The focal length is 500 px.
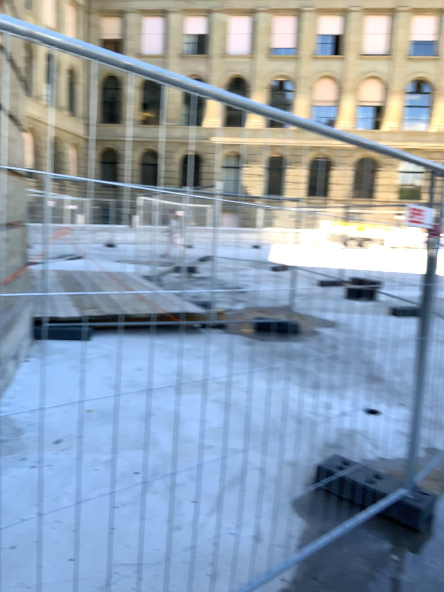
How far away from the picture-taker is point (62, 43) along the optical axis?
1.15m

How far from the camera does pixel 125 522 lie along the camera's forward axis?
8.58ft

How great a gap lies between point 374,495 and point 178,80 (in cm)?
260

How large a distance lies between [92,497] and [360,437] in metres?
2.02

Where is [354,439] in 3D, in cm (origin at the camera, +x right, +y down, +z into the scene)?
(98, 109, 373)

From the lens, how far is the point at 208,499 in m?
2.88

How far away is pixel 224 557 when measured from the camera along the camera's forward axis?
8.00 feet

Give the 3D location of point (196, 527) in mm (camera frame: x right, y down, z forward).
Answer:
(-139, 1231, 2633)

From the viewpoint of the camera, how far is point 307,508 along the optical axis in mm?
2887

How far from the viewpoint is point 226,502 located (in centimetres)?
287

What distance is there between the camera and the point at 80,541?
8.09ft

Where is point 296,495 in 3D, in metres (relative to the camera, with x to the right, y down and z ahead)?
(0.44, 1.21, 3.01)

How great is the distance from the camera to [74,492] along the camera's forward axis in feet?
9.39

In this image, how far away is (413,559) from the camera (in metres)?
2.51
